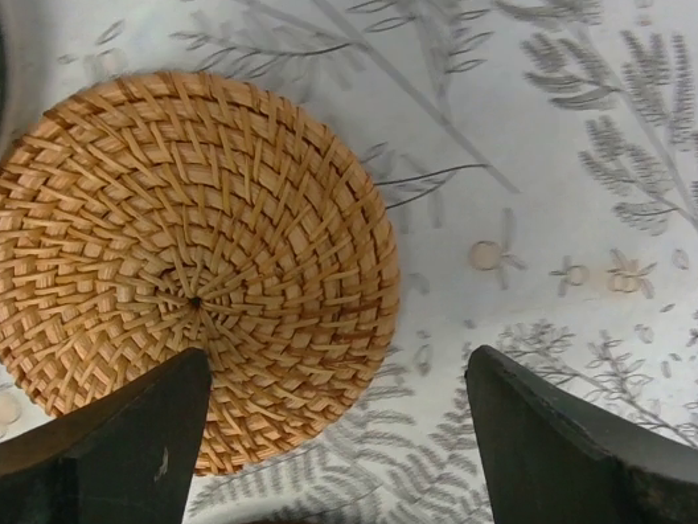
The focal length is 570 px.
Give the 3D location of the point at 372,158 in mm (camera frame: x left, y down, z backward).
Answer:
(-6, -26, -146)

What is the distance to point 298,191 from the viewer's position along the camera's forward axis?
140 millimetres

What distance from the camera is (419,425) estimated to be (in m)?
0.169

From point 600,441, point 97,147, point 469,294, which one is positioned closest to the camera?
point 600,441

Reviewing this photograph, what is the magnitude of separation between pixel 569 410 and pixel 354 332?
6.6cm

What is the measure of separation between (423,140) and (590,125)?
1.72 inches

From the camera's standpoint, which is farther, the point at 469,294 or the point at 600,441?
the point at 469,294

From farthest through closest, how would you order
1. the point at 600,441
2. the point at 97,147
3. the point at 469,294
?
1. the point at 469,294
2. the point at 97,147
3. the point at 600,441

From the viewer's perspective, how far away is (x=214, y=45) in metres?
0.136

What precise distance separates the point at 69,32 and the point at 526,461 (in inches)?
5.28

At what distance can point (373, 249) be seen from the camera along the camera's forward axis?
14.6 centimetres

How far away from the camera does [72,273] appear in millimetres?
141

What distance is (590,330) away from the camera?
0.166 m

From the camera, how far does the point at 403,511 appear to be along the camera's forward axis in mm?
177

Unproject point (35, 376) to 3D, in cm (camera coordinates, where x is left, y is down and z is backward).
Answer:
(8.2, 3.0, -14.5)

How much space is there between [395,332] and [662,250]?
7.9cm

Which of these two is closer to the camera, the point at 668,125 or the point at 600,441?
the point at 600,441

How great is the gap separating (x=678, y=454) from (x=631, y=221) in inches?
3.73

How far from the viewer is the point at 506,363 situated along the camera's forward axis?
127 mm

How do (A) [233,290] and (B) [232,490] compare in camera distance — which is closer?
(A) [233,290]

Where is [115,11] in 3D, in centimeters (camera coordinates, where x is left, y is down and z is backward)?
(5.3, -5.7, -13.2)

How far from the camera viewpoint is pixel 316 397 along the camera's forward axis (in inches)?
6.09

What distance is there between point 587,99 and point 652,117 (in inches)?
0.74
